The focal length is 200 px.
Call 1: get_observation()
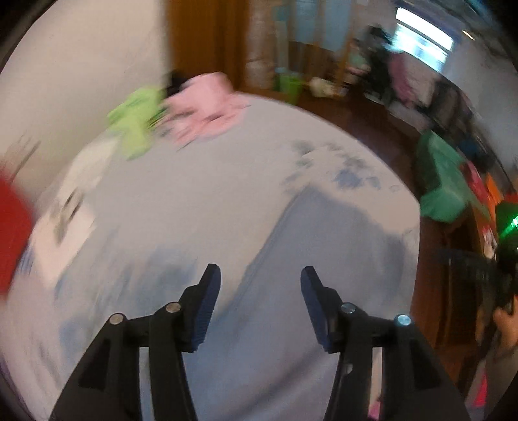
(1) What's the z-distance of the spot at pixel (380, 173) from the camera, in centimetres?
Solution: 38 cm
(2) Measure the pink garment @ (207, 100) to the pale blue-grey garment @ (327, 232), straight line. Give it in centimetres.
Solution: 39 cm
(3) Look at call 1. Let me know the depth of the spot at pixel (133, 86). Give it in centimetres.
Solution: 54 cm
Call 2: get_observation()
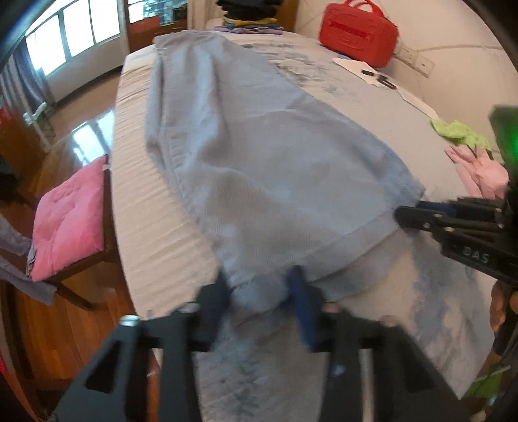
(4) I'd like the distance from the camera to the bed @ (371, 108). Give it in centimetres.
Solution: 28 cm
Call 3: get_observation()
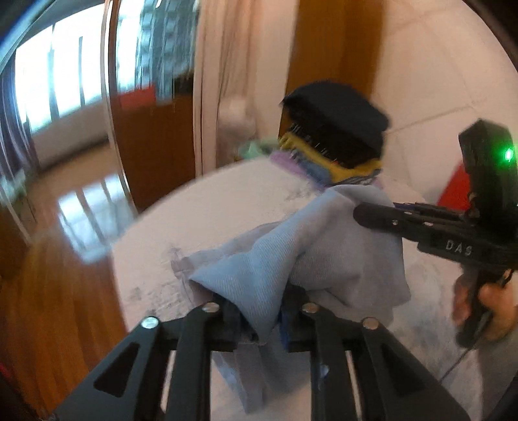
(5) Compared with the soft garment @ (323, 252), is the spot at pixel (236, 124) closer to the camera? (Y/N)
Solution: N
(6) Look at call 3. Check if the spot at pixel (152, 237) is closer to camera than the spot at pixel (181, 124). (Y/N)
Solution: Y
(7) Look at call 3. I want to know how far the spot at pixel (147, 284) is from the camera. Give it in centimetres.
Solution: 25 cm
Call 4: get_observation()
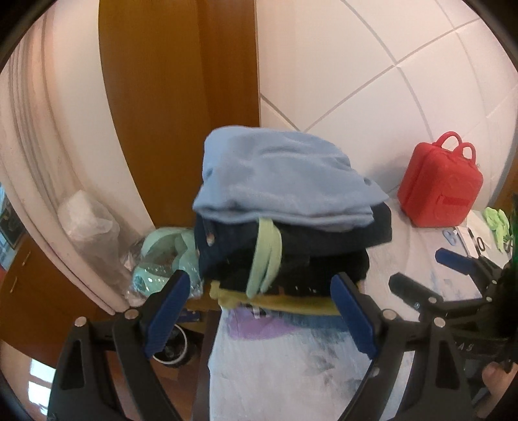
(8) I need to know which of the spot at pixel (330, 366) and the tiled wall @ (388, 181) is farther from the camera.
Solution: The tiled wall @ (388, 181)
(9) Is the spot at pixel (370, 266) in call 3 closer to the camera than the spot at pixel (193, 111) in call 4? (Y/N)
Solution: Y
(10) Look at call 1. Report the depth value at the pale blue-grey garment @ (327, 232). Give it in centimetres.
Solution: 30 cm
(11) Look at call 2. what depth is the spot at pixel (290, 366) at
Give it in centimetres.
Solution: 9 cm
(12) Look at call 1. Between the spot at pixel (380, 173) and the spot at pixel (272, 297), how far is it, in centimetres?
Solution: 35 cm
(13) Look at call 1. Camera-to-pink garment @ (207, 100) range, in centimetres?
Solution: 40 cm
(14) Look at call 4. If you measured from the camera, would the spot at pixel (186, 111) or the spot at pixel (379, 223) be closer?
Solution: The spot at pixel (379, 223)
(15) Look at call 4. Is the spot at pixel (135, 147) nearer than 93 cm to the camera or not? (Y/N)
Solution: Y
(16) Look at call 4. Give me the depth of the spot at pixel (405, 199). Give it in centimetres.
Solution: 45 cm
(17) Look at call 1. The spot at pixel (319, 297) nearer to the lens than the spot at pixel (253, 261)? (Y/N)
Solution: Y
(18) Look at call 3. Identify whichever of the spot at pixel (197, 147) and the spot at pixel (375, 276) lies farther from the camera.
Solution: The spot at pixel (197, 147)
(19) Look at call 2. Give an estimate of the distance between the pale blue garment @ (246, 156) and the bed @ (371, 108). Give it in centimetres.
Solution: 29 cm
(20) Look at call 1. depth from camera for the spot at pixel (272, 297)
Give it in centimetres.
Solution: 24 cm
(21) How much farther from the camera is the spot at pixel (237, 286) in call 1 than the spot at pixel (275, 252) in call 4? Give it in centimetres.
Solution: 8 cm
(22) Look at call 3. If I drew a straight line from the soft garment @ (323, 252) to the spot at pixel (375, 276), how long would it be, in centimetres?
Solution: 6 cm
